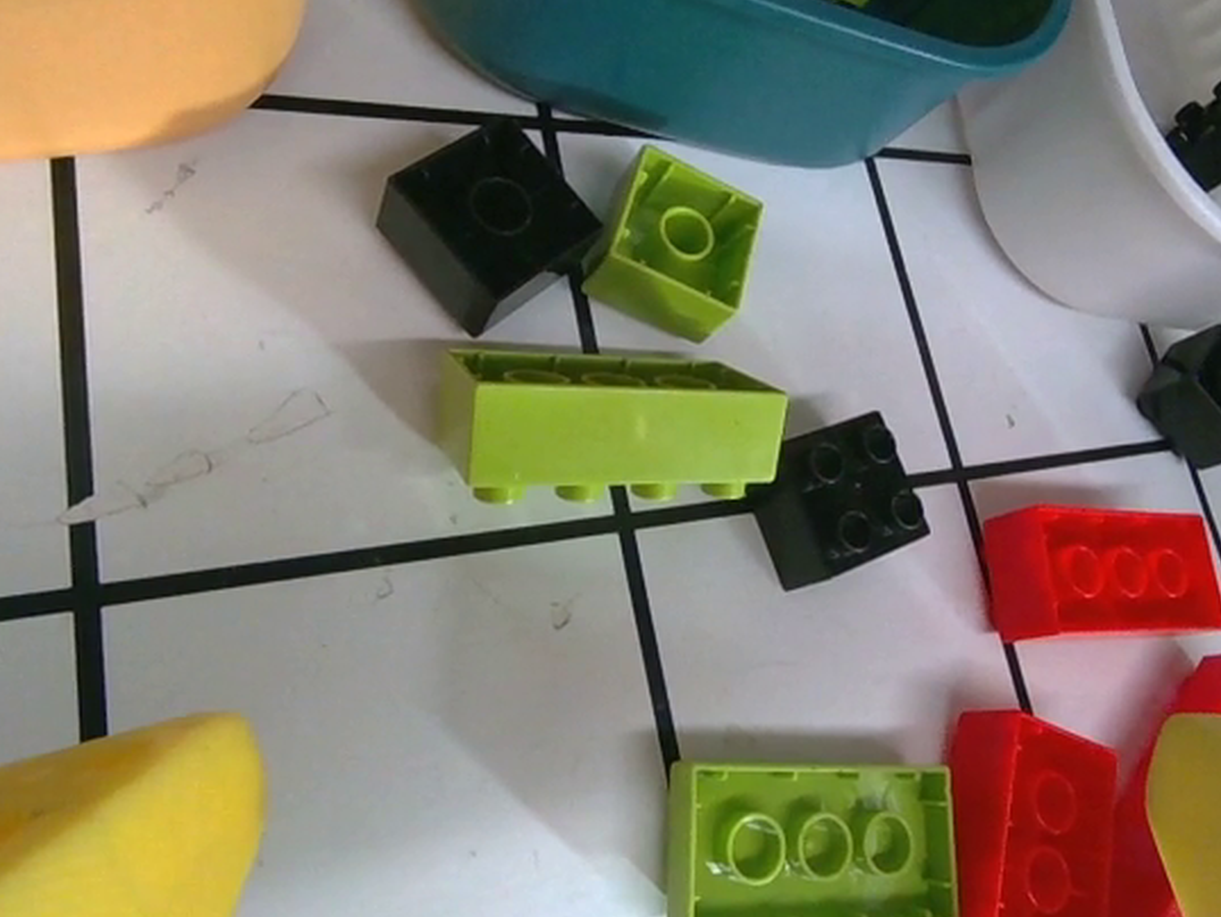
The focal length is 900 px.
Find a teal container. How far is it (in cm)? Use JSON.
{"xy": [607, 23], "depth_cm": 18.1}
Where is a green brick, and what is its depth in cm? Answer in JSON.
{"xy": [781, 852], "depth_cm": 17.5}
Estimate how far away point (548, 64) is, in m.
0.198
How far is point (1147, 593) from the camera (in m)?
0.233
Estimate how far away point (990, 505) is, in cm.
24.5
